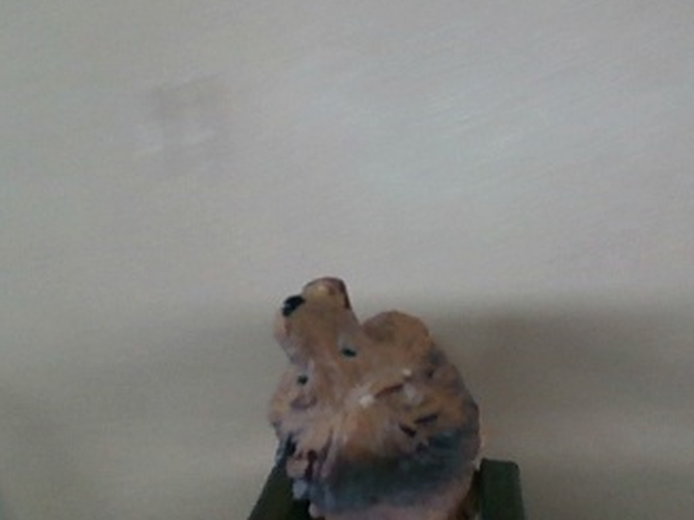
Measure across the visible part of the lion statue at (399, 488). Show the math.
True size ≈ 3.0 cm
Endpoints: (294, 490), (473, 488)
Size in the image = sqrt((473 - 294)^2 + (490 - 488)^2) = 179 px
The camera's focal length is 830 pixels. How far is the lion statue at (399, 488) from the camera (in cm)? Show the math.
Distance = focal length * true size / size in the image = 830 * 3.0 / 179 = 13.9 cm
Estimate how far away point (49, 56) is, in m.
0.248
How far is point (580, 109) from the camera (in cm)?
24.0
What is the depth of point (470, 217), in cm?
24.1
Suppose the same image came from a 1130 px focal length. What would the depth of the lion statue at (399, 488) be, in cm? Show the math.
Distance = focal length * true size / size in the image = 1130 * 3.0 / 179 = 18.9 cm
